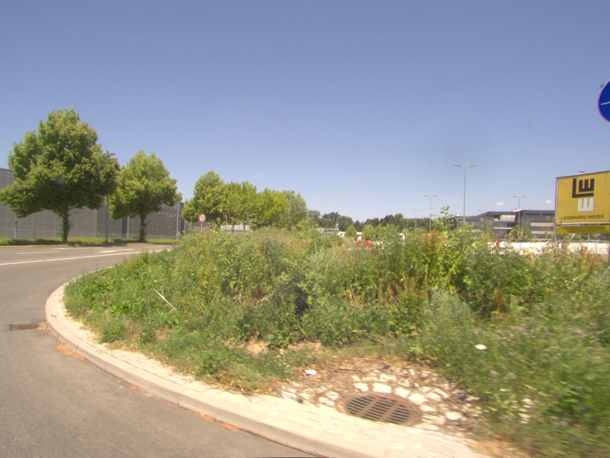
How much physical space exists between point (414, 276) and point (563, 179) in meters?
5.85

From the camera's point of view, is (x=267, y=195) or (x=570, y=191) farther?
(x=267, y=195)

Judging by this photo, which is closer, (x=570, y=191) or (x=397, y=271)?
(x=397, y=271)

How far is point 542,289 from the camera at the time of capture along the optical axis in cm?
563

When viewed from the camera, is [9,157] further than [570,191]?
Yes

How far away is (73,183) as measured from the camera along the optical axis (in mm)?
29484

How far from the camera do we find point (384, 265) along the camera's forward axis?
7367 mm

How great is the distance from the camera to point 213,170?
55441 mm

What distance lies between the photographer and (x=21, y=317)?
7.10 m

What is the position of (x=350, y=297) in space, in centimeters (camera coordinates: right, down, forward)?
(88, 127, 726)

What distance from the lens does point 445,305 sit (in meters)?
6.25

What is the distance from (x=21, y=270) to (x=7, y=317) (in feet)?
28.5

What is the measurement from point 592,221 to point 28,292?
1478cm

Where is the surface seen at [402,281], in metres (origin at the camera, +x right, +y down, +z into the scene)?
(1.83, 0.96, 7.14)

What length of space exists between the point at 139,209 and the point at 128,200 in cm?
212

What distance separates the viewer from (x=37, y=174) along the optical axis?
25.6m

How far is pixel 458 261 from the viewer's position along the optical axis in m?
7.49

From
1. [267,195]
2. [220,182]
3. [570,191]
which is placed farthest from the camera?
[267,195]

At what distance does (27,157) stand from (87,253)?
11.0 meters

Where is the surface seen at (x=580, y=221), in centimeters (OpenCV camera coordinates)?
(692, -18, 966)

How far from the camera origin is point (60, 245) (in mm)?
27548

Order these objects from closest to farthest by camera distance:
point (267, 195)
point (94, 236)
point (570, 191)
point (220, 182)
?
1. point (570, 191)
2. point (94, 236)
3. point (220, 182)
4. point (267, 195)

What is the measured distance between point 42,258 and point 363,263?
17982mm
